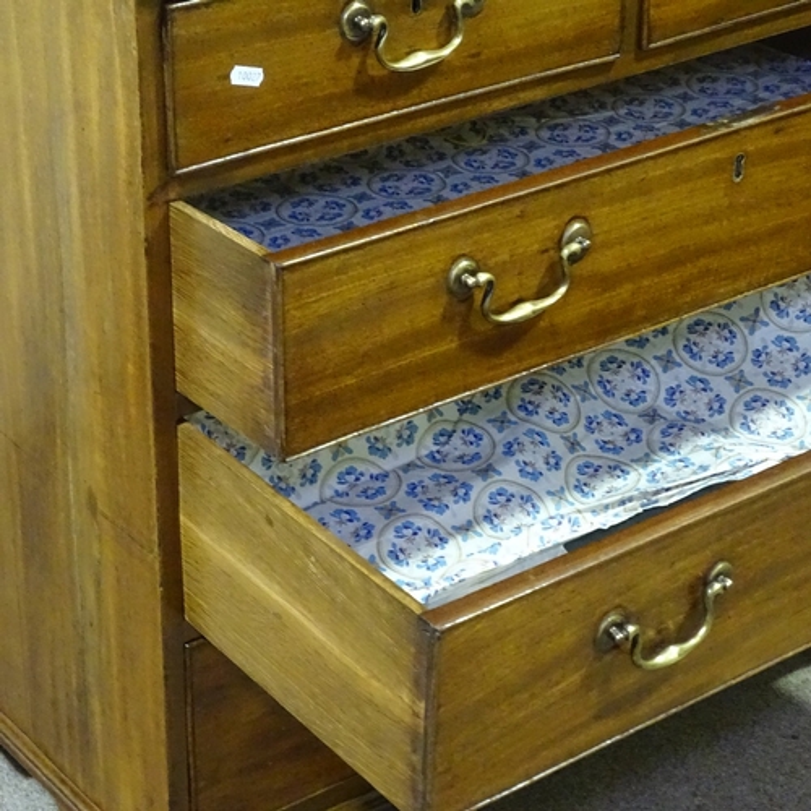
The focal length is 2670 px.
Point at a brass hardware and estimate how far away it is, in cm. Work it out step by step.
Location: (523, 310)
Edge pixels: (461, 300), (591, 245)
Span in pixels = √((591 − 461)² + (300 − 245)²) = 141 px
Real span ≈ 10.0 cm
Distance from the camera = focal length × real span / span in pixels = 2670 × 10.0 / 141 = 189.4 cm
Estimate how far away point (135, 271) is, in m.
1.87
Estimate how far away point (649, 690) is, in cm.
192.3
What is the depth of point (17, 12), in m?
1.90
